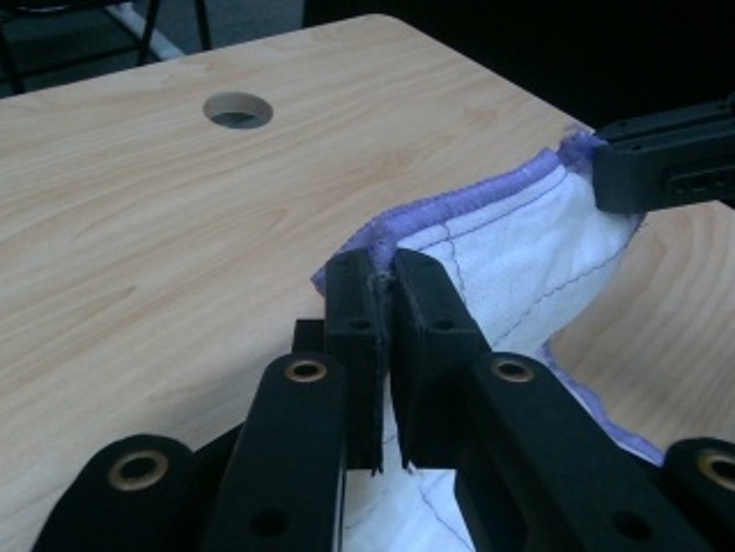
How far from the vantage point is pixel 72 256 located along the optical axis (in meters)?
0.242

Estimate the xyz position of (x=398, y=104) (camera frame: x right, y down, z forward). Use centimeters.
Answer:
(2.4, -13.8, 40.5)

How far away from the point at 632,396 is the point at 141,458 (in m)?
0.259

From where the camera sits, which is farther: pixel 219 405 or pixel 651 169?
pixel 219 405

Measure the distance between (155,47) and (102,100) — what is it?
51.75 inches

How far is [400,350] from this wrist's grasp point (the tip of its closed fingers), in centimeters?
2.8

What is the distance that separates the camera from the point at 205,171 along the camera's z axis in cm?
30.5

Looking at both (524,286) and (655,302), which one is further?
(655,302)

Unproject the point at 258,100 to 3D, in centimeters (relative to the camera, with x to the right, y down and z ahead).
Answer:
(-8.3, -13.3, 37.3)

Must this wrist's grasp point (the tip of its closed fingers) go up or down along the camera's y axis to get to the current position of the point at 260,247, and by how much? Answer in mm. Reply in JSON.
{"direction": "up", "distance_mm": 23}

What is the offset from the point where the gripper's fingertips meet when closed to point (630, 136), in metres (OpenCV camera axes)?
(0.081, -0.052, 0.050)

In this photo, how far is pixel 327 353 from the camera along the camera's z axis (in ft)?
0.256

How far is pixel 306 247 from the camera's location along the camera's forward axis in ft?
0.917

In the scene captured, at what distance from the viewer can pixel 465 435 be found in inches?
3.00

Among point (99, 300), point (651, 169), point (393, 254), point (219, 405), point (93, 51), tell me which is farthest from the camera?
point (93, 51)

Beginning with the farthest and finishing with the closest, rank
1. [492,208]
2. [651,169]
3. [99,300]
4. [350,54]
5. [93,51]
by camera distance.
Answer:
[93,51], [350,54], [99,300], [651,169], [492,208]

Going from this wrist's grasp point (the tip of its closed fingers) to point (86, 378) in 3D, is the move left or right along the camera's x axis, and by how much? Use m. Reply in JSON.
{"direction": "left", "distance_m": 0.121}

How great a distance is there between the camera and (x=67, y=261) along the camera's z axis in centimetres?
23.9

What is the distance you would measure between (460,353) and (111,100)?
349 millimetres

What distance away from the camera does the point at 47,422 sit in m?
0.188

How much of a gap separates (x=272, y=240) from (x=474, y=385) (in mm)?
221

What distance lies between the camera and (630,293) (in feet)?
1.020

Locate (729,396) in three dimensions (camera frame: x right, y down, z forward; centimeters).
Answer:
(18.8, 6.3, 27.2)

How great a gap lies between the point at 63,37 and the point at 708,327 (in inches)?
69.89

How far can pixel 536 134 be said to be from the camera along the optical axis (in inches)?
16.41

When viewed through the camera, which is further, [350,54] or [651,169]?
[350,54]

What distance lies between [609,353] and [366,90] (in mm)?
269
